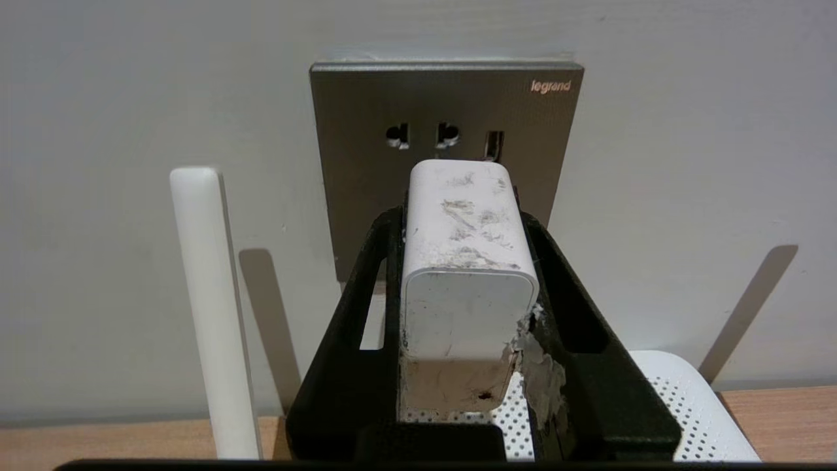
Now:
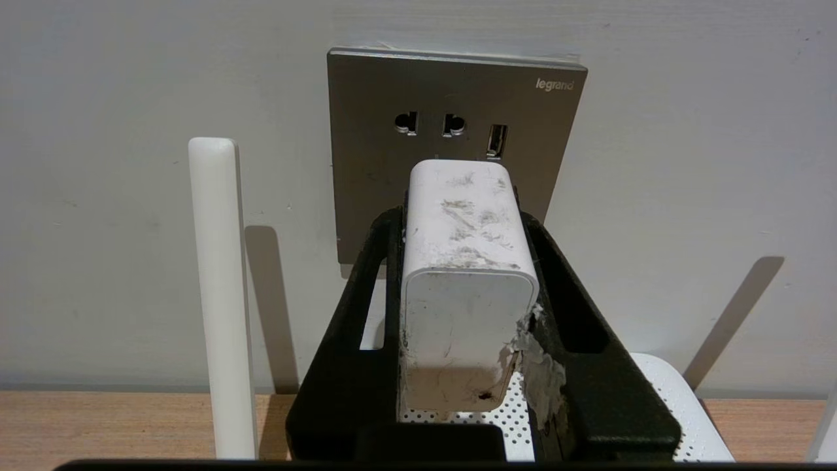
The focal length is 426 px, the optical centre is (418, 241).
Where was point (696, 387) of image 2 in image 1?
[712, 380]
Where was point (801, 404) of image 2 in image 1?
[822, 391]
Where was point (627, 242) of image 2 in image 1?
[634, 240]
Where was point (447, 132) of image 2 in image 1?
[441, 142]
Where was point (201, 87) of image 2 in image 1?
[181, 112]
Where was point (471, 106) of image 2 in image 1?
[465, 114]
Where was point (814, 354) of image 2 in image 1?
[833, 340]
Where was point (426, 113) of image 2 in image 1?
[418, 124]
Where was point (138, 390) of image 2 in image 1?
[144, 420]
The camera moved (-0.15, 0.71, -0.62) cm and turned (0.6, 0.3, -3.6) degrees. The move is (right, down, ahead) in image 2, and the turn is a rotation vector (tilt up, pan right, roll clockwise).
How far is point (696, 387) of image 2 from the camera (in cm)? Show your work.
Match in image 1: (712, 380)
Lens distortion: small
Without the rotation = (712, 380) rotated by (-0.6, -0.3, 3.6) degrees = (700, 403)
Disparity in y = 403 − 387 = 16 px
Pixels from centre = 403 − 241 = 162 px
Depth = (focal length × move down − pixels from centre × move ahead) ÷ disparity = (426 × 0.71 − 162 × (-0.62)) ÷ 16 = (302.46 − (-100.44)) ÷ 16 = 402.9 ÷ 16 = 25.2 cm
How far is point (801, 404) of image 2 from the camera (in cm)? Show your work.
Match in image 1: (822, 391)
Lens distortion: small
Without the rotation = (822, 391) rotated by (-0.6, -0.3, 3.6) degrees = (809, 420)
Disparity in y = 420 − 404 = 16 px
Pixels from centre = 420 − 241 = 179 px
Depth = (focal length × move down − pixels from centre × move ahead) ÷ disparity = (426 × 0.71 − 179 × (-0.62)) ÷ 16 = (302.46 − (-110.98)) ÷ 16 = 413.44 ÷ 16 = 25.8 cm
